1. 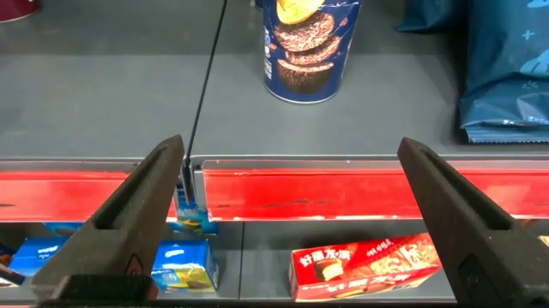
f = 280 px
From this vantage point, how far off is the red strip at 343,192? About 19.6 cm.
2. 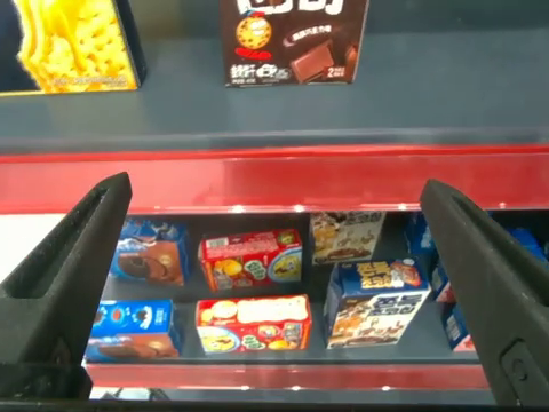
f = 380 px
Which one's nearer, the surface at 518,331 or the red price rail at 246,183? The surface at 518,331.
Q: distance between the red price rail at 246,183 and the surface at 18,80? About 18.5 cm.
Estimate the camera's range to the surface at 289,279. About 64.0 cm.
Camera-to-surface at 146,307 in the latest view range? About 51.0 cm.
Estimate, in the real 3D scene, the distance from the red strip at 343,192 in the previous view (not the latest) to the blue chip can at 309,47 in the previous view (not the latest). About 10.7 cm.
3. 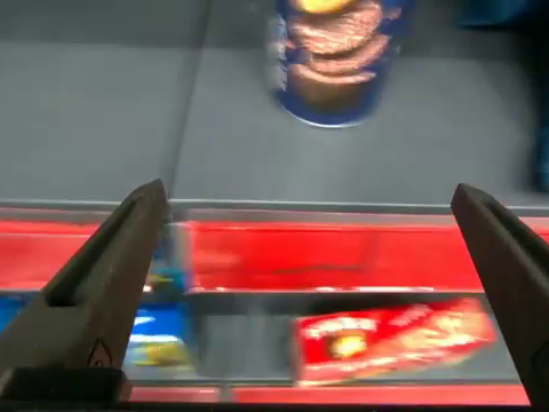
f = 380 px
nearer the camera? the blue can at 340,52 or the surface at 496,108 The blue can at 340,52.
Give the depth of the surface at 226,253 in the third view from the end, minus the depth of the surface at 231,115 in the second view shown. 31.6 cm.
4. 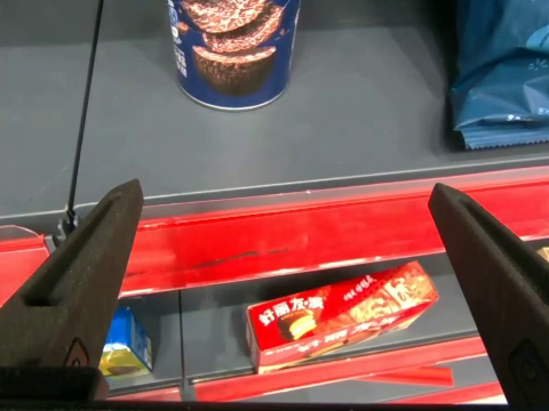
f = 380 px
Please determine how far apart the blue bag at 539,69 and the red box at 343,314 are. About 34.4 cm.
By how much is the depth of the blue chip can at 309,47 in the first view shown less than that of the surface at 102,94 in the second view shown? 6.5 cm.
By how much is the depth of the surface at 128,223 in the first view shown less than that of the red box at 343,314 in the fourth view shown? 38.2 cm.
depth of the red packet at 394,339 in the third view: About 44.7 cm.
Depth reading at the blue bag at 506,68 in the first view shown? About 18.8 cm.
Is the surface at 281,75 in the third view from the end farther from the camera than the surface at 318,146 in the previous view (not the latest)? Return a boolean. True
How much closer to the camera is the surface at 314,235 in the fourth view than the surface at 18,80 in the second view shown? 6.8 cm.
